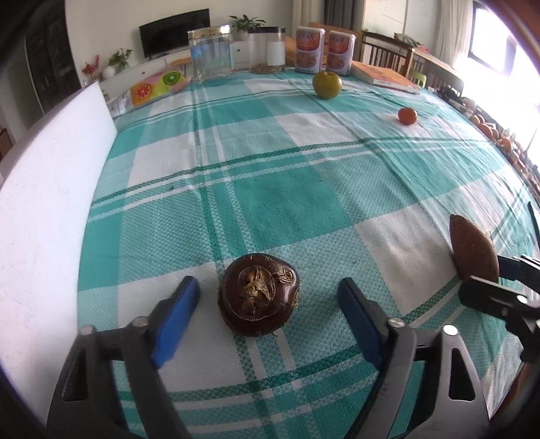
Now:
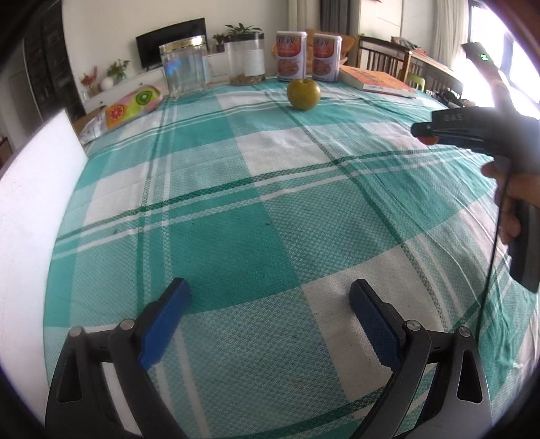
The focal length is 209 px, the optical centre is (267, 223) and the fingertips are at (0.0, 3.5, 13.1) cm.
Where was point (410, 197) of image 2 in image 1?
[420, 172]
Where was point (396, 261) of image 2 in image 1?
[416, 214]
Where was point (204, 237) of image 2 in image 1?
[269, 189]
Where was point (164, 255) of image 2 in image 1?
[232, 204]
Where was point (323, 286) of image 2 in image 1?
[370, 225]
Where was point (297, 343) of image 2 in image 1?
[358, 267]
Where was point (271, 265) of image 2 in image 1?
[329, 209]
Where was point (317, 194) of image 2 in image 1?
[353, 162]
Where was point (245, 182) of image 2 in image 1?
[293, 150]
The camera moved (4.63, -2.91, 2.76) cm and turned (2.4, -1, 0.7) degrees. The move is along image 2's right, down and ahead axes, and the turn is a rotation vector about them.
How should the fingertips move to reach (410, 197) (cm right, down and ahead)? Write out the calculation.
Same point in image 1: (420, 172)
Lens distortion: too large to triangulate
Depth by eye ≈ 15.6 cm
Right of the camera ≈ 13.0 cm
Down from the camera ≈ -2.3 cm
Offset = (right, down, depth) − fingertips = (13.0, -2.3, 15.6) − (0.0, 3.5, 13.1) = (13.0, -5.8, 2.5) cm
Between the fingers? no
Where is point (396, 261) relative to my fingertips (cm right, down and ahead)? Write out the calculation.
Same point in image 1: (416, 214)
Lens distortion: too large to triangulate
Depth by eye ≈ 11.9 cm
Right of the camera ≈ 8.7 cm
Down from the camera ≈ 2.6 cm
Offset = (right, down, depth) − fingertips = (8.7, 2.6, 11.9) − (0.0, 3.5, 13.1) = (8.7, -0.9, -1.2) cm
Between the fingers? no
